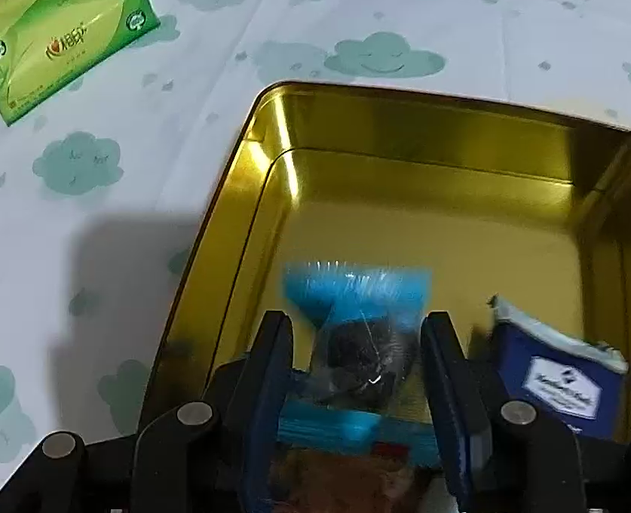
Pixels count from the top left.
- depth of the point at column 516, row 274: 19 cm
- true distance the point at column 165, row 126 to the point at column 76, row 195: 7 cm
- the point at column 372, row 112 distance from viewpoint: 19 cm
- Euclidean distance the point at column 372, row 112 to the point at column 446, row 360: 13 cm
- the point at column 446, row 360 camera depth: 9 cm
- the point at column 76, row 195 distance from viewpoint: 24 cm
